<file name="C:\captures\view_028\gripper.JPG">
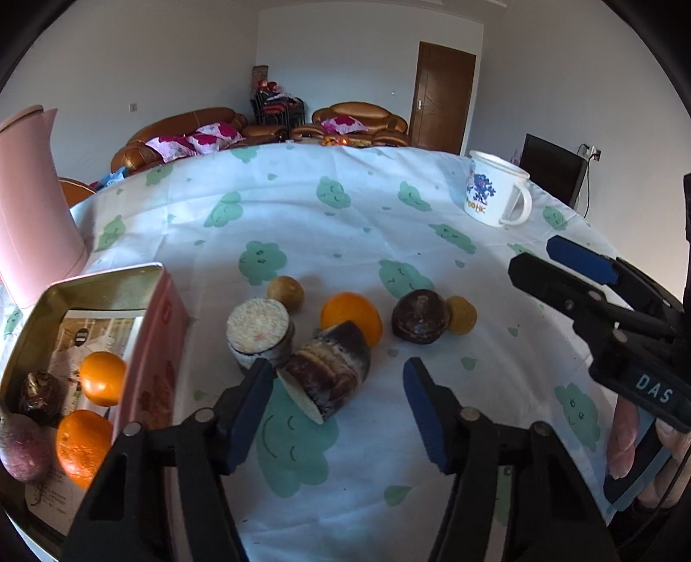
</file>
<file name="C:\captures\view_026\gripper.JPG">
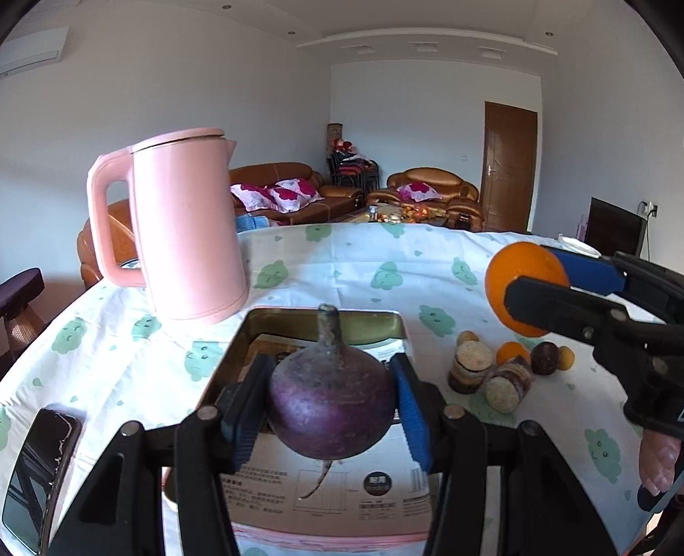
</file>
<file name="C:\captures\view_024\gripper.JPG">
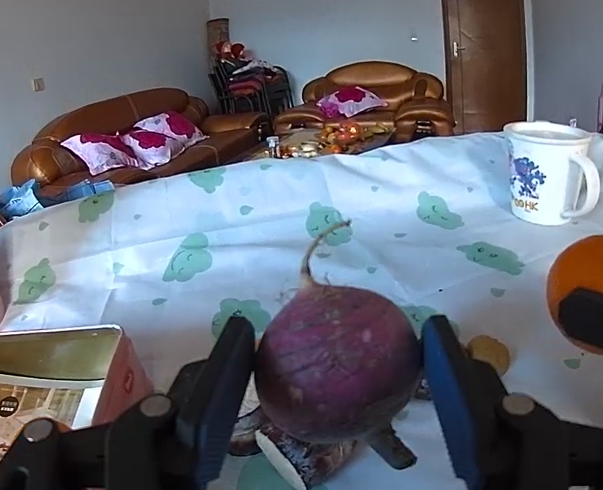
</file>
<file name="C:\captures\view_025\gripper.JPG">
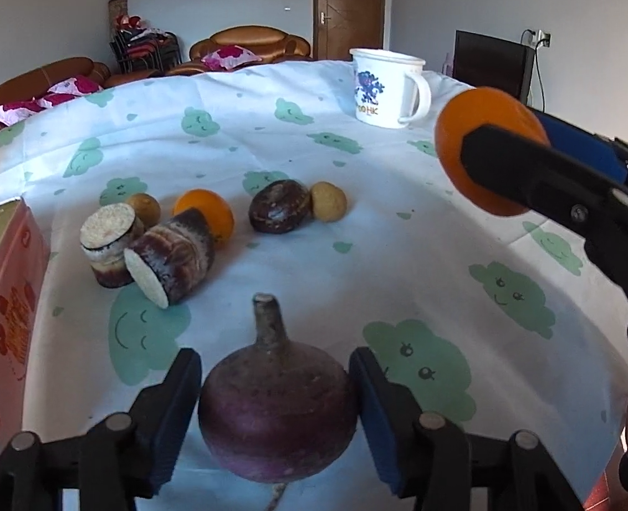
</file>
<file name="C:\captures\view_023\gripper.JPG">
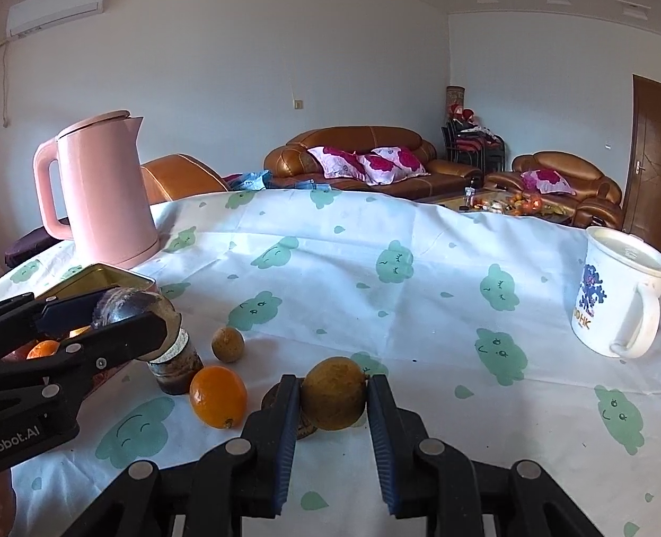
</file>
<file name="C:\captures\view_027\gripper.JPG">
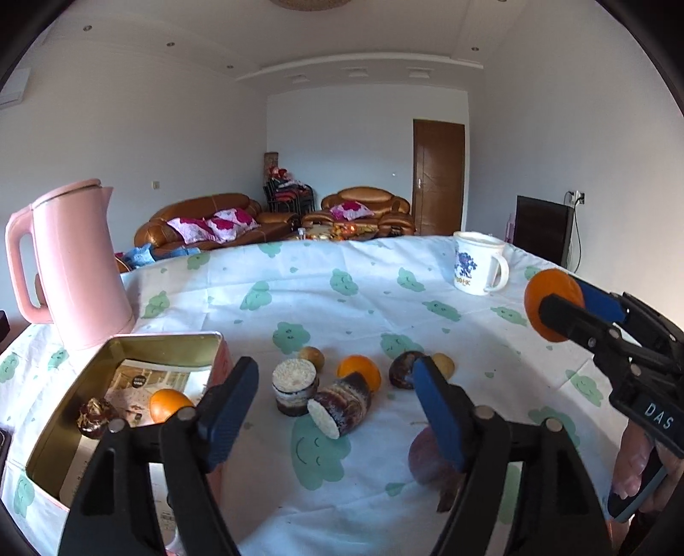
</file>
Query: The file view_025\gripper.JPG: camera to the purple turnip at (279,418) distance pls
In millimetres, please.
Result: 81 millimetres
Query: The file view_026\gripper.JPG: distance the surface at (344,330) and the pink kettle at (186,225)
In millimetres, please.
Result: 204 millimetres
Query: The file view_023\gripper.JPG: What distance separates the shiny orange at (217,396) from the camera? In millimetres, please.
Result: 170 millimetres
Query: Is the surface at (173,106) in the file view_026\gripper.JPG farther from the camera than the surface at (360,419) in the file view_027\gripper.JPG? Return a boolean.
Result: True
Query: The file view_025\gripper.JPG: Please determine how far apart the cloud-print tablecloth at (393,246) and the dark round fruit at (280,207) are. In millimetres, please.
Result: 75 millimetres
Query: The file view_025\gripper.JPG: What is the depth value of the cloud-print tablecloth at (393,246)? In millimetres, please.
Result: 214 millimetres
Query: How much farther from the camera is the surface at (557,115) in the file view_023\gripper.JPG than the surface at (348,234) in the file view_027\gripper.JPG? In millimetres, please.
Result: 759 millimetres
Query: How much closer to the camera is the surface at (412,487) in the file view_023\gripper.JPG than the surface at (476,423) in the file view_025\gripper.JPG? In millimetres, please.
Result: 61 millimetres
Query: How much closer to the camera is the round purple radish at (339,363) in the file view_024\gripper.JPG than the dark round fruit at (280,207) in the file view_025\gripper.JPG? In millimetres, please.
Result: 102 millimetres
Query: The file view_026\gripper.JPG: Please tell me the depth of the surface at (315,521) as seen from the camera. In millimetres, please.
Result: 117 millimetres
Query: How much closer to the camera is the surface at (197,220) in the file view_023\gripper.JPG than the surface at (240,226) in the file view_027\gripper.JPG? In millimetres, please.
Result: 2283 millimetres
